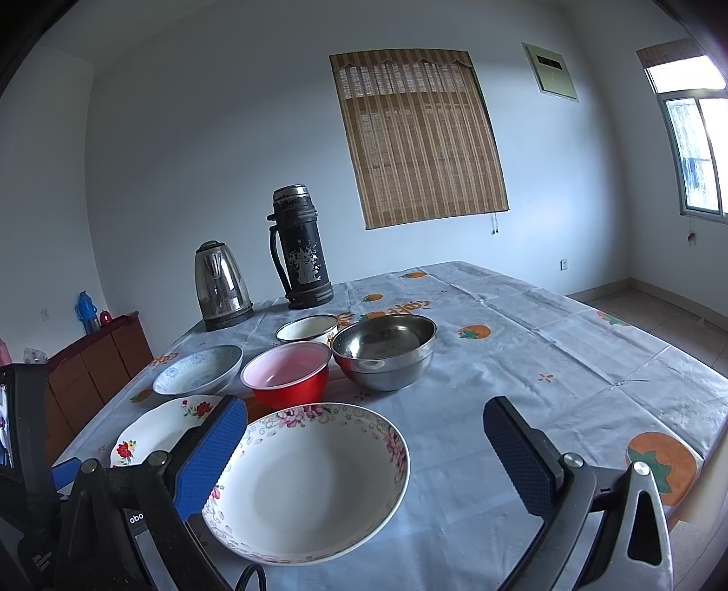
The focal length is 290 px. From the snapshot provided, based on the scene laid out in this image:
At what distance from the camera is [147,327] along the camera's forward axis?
6.732 ft

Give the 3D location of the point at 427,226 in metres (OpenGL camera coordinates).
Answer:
(0.468, 0.516, -2.056)

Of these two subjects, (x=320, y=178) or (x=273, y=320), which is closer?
(x=273, y=320)

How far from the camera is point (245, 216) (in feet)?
6.310

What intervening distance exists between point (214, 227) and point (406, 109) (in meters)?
1.714

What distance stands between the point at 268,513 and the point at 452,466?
0.508 ft

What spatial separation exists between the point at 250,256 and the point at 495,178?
2009 millimetres

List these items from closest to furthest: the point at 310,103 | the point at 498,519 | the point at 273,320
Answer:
the point at 498,519 → the point at 273,320 → the point at 310,103

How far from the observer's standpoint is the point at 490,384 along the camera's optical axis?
0.291 metres

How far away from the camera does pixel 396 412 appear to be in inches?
11.12

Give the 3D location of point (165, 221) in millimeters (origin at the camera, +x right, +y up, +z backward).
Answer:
(-1604, 630, -1860)

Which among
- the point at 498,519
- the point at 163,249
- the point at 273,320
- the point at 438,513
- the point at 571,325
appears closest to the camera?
the point at 498,519

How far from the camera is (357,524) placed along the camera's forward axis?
0.493 ft

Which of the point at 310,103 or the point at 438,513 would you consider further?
the point at 310,103

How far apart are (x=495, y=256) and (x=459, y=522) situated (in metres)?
2.284

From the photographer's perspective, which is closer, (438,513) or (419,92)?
(438,513)

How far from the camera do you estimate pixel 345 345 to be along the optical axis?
362 mm

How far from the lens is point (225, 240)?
6.397ft

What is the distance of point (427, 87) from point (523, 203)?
1.247 meters

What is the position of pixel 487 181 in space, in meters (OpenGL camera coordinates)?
(0.979, 0.926, -2.004)

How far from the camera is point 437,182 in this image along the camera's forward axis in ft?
6.569

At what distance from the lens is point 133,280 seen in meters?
1.939

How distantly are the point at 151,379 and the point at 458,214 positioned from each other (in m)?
2.142
